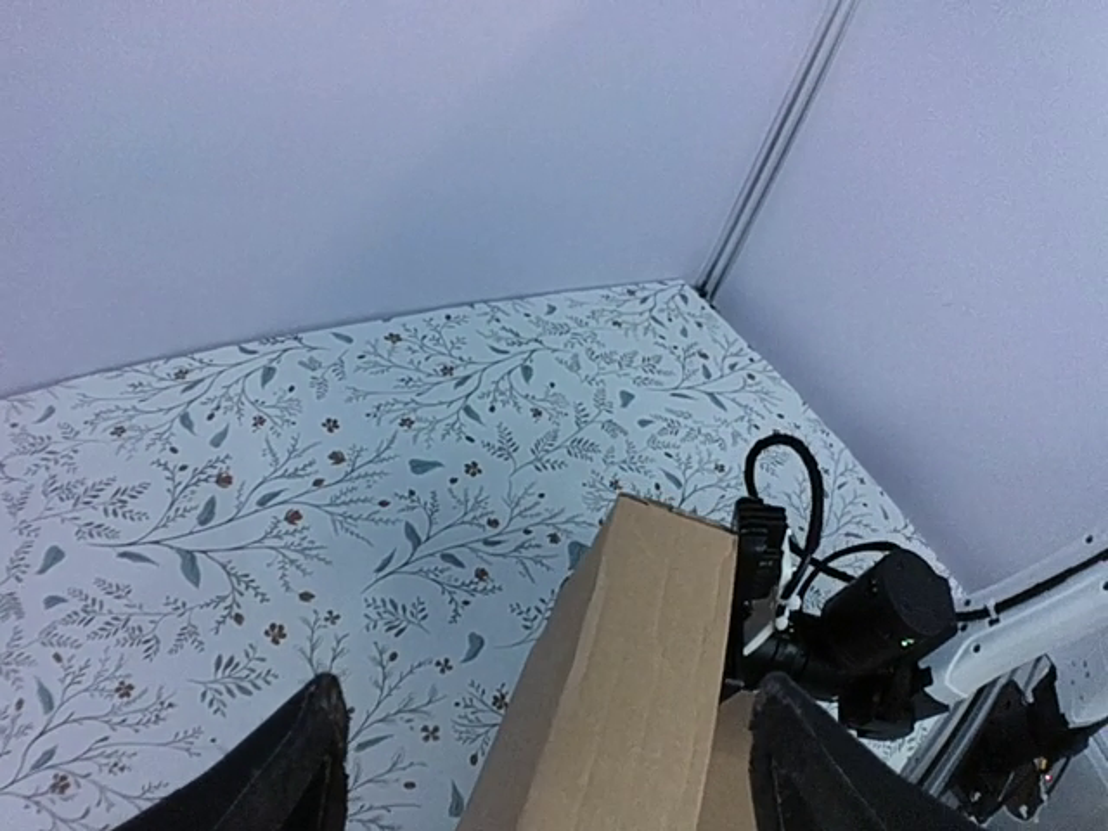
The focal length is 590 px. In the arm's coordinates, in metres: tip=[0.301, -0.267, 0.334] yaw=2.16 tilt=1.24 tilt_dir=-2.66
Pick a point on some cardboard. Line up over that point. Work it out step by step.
Cardboard: at (617, 736)
Spot straight below the gripper: (407, 829)
Error right in the picture: about 0.054 m
Error up in the picture: about 0.021 m
Picture right, in the arm's axes = (cos(yaw), sin(yaw)) = (cos(2.16), sin(2.16)) = (-0.556, 0.831)
Picture up, in the arm's axes = (-sin(yaw), cos(yaw)) = (-0.831, -0.556)
Move = error right * picture right + error up * picture up = 0.054 * (-0.556, 0.831) + 0.021 * (-0.831, -0.556) = (-0.047, 0.033) m
Target = tip + move = (0.301, -0.267) + (-0.047, 0.033) = (0.254, -0.234) m
Length of the move = sqrt((-0.047)^2 + 0.033^2) = 0.057 m
Lined up before moving (within 0.02 m)? 0.057 >= 0.02, so no
